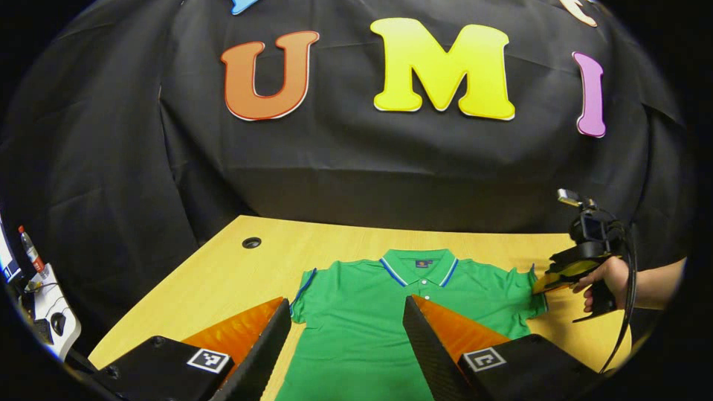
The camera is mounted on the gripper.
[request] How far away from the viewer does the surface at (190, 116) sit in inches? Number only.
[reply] 21.4
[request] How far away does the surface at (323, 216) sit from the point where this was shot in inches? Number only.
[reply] 25.7
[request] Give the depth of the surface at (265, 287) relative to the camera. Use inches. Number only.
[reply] 15.6
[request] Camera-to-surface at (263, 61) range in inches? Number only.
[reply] 19.5
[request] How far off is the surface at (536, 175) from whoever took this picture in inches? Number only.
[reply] 19.2
